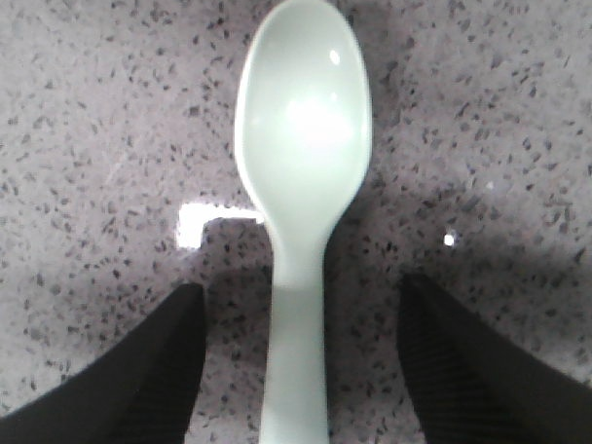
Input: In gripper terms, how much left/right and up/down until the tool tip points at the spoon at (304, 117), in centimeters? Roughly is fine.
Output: right 0, then up 5
